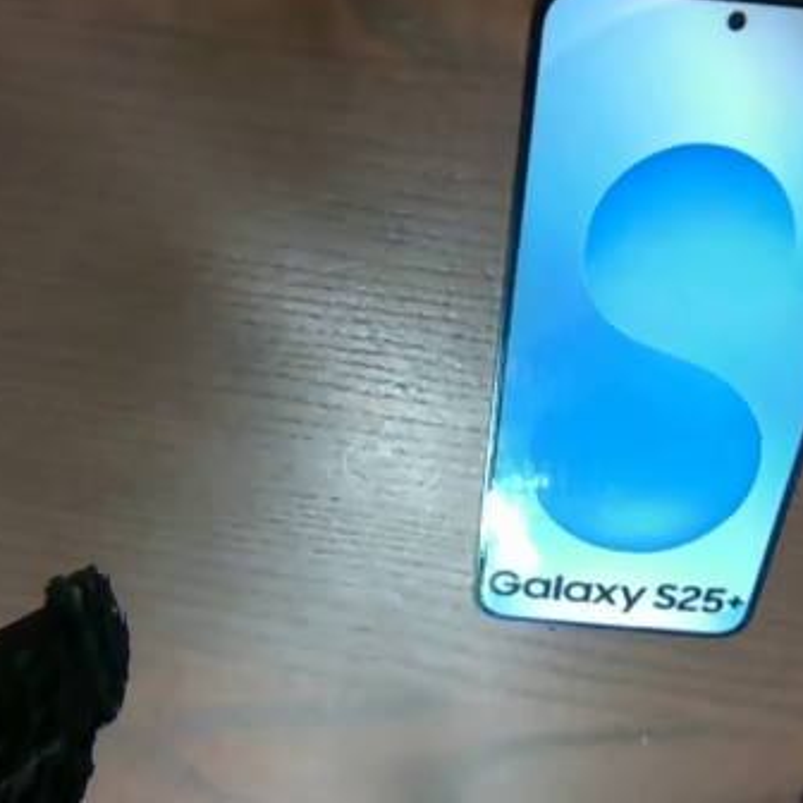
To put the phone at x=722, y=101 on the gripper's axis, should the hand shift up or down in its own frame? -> up
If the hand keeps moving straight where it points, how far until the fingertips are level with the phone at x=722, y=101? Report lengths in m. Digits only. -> 0.086
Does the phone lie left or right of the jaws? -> right
